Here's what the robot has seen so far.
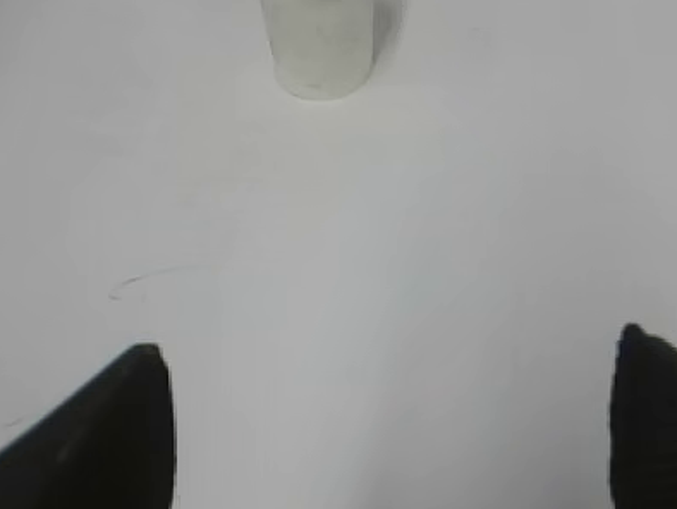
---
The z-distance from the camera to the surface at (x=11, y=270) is 16 inches.
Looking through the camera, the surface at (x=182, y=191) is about 17 inches away.
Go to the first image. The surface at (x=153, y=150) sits 17 inches from the camera.
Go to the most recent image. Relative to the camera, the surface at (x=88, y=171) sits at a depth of 17 inches.
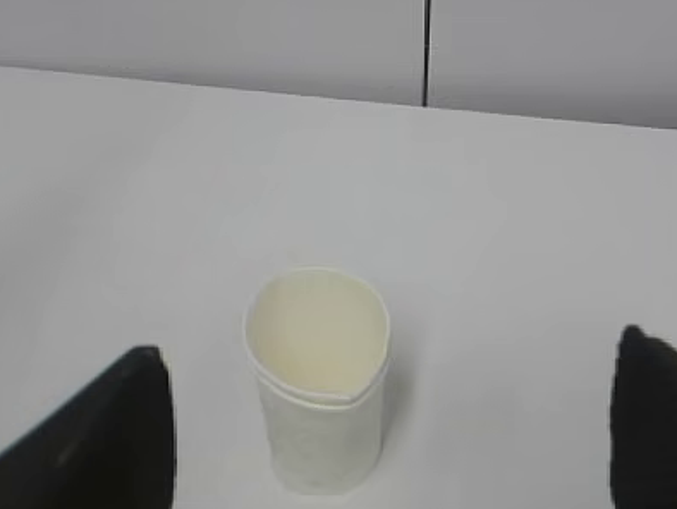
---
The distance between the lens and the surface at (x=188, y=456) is 17 inches.
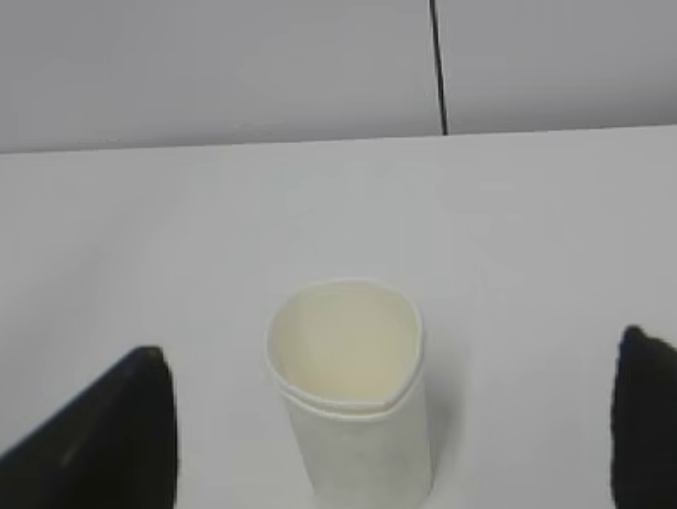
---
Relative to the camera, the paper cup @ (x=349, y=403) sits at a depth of 12 inches.
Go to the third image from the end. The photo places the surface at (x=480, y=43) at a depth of 18 inches.
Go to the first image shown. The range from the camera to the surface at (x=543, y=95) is 18 inches.
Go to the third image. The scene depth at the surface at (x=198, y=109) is 28 inches.
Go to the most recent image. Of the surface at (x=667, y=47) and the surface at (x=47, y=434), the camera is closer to the surface at (x=47, y=434).
